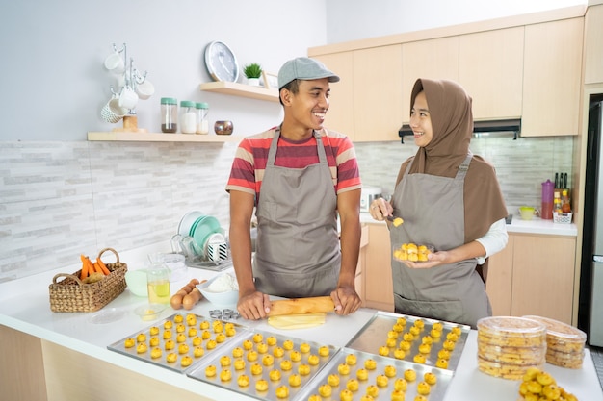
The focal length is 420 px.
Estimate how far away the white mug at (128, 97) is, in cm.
217.0
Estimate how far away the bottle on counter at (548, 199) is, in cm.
342.0
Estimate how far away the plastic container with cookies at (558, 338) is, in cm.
110.9
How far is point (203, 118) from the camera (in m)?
2.643
